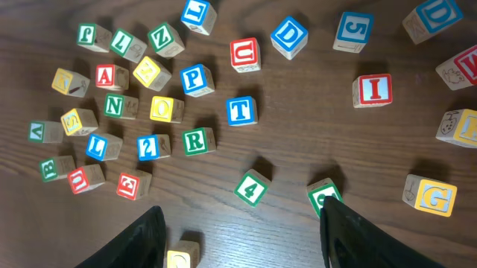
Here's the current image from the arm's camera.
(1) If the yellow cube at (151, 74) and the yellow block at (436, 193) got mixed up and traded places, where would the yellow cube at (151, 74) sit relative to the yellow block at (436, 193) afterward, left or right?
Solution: right
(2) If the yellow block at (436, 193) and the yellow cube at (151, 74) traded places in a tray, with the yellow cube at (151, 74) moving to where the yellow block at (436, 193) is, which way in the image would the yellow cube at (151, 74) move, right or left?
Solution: right
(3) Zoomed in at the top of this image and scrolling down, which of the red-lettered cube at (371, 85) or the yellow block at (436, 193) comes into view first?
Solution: the red-lettered cube
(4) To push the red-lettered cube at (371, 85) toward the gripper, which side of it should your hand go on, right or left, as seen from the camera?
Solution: right
